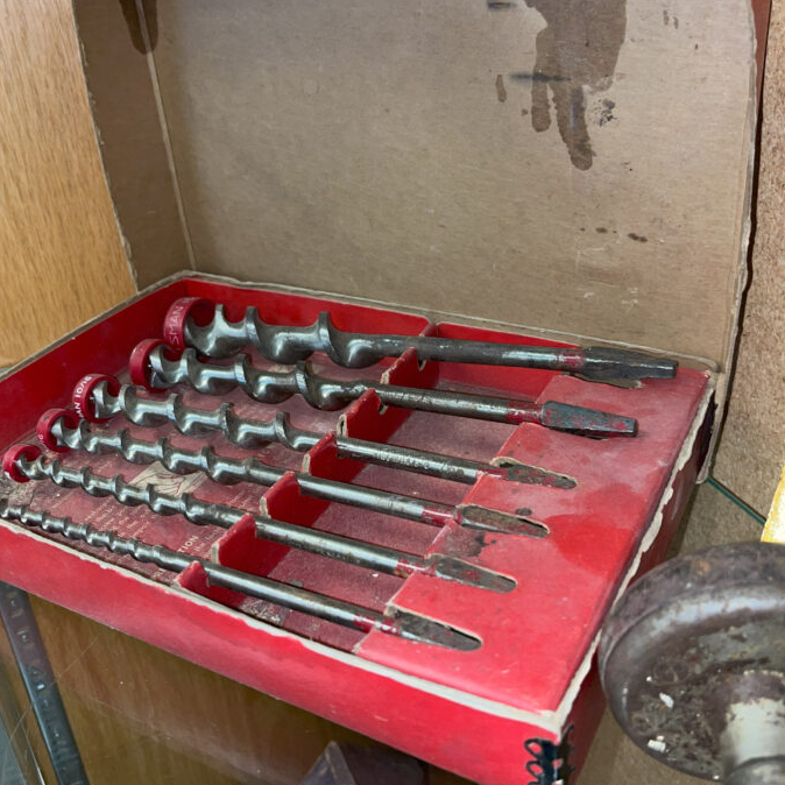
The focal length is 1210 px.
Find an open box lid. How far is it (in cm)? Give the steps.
Position in the image: (444, 124)
Edges: (91, 85), (749, 156)
Apparent size = √((749 − 91)² + (156 − 85)²) = 662 px
Actual size ≈ 26.0 cm
Depth = focal length × actual size ÷ apparent size = 1210 × 26.0 ÷ 662 = 47.5 cm
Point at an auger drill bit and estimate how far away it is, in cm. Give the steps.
Position in the image: (305, 482)
Edges: (62, 429), (545, 532)
Apparent size = √((545 − 62)² + (532 − 429)²) = 494 px
Actual size ≈ 18.2 cm
Depth = focal length × actual size ÷ apparent size = 1210 × 18.2 ÷ 494 = 44.6 cm
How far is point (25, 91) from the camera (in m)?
0.52
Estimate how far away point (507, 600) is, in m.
0.36
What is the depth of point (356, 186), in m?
0.52
